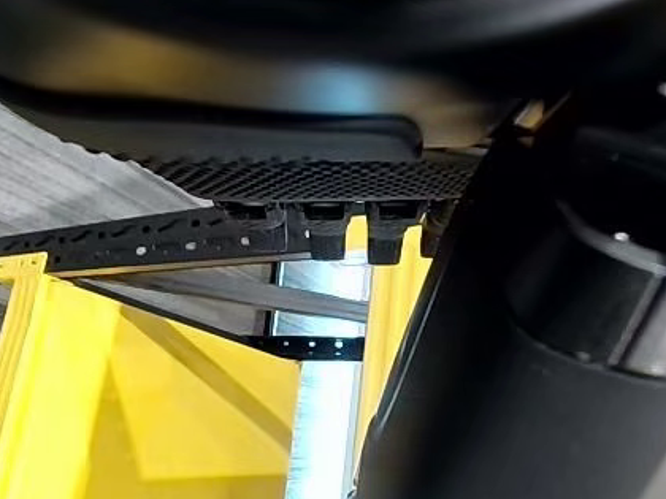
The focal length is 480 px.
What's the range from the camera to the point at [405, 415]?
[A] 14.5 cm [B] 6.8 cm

B

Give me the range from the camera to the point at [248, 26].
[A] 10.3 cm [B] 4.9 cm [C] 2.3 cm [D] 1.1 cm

B

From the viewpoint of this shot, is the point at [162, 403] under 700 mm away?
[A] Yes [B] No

A

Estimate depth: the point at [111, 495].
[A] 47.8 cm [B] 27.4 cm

A

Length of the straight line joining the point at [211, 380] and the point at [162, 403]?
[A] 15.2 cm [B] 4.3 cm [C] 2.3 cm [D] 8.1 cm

D

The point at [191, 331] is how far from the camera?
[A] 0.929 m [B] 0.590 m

B

